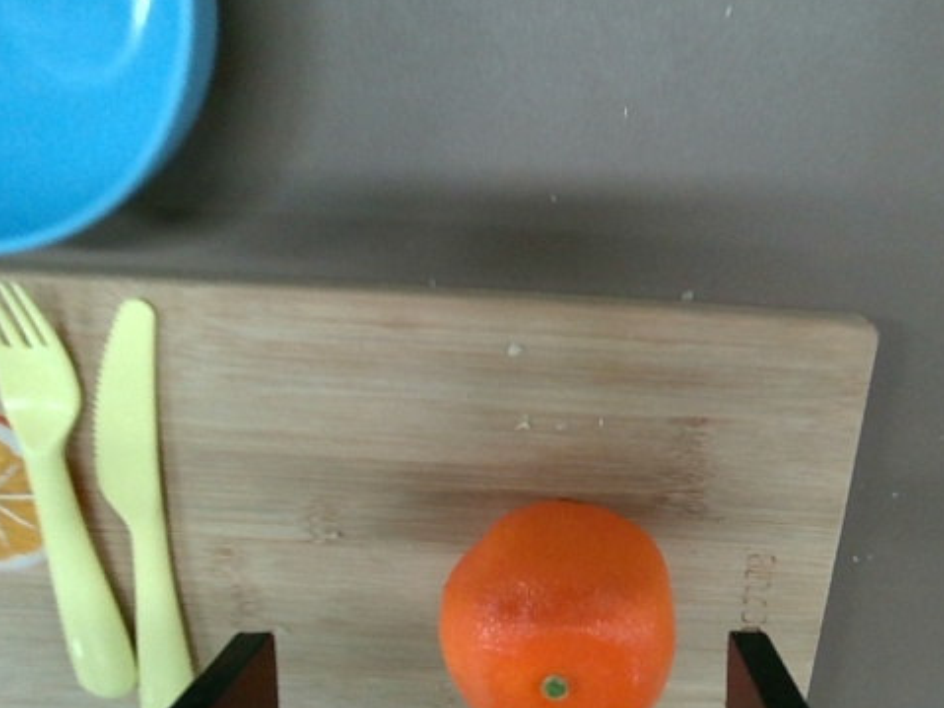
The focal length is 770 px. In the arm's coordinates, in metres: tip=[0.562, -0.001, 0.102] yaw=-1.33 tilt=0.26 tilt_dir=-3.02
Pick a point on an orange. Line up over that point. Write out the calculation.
Orange: at (556, 606)
Going straight down, the gripper lands at: (528, 450)
Error right in the picture ≈ 0.010 m
Error up in the picture ≈ -0.024 m
Picture right, in the arm's axes = (cos(yaw), sin(yaw)) = (cos(-1.33), sin(-1.33)) = (0.238, -0.971)
Picture up, in the arm's axes = (-sin(yaw), cos(yaw)) = (0.971, 0.238)
Move = error right · picture right + error up · picture up = 0.010 · (0.238, -0.971) + (-0.024) · (0.971, 0.238) = (-0.021, -0.015) m
Goal = tip + move = (0.562, -0.001) + (-0.021, -0.015) = (0.541, -0.016) m
Length of the move = √((-0.021)² + (-0.015)²) = 0.026 m
Lined up before the move (within 0.02 m)? 0.026 ≥ 0.02, so no
